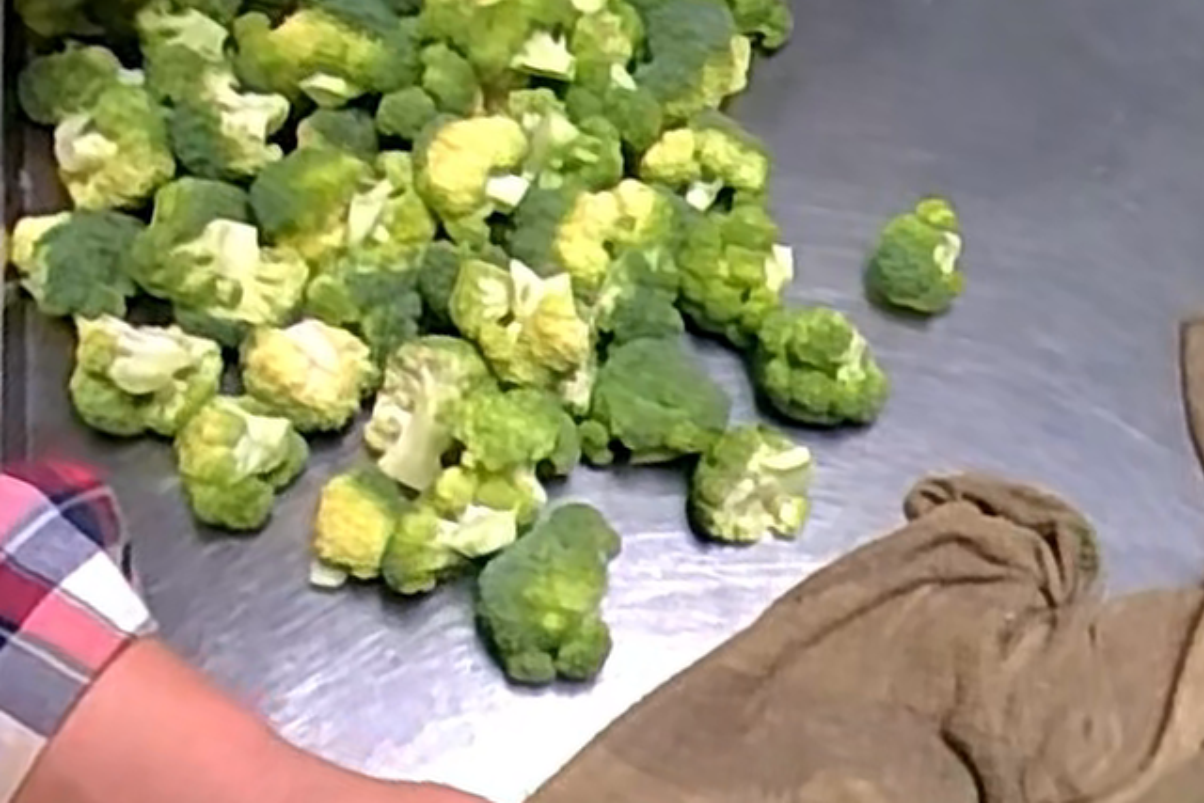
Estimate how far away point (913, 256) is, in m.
0.634
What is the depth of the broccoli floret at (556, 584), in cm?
53.8
